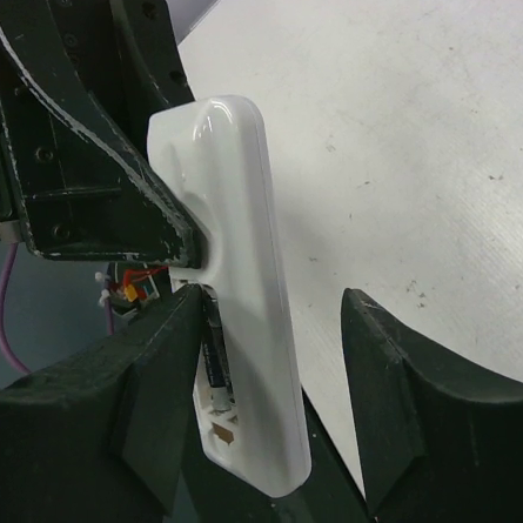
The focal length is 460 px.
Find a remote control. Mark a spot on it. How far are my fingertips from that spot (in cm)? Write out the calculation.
Where the fingertips would meet: at (271, 297), depth ≈ 14.9 cm
Remote control: at (248, 253), depth ≈ 13.7 cm
Forward = object depth - fingertip depth = 13.7 - 14.9 = -1.2 cm
Right of the fingertips ≈ -0.7 cm
Down from the fingertips ≈ -1.5 cm
Distance = sqrt(forward^2 + right^2 + down^2) = sqrt((-1.2)^2 + (-0.7)^2 + (-1.5)^2) = 2.0 cm
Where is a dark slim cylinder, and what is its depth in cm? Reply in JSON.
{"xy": [214, 353], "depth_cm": 15.2}
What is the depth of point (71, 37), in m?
0.182
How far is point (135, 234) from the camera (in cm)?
15.2
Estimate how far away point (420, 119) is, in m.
0.386
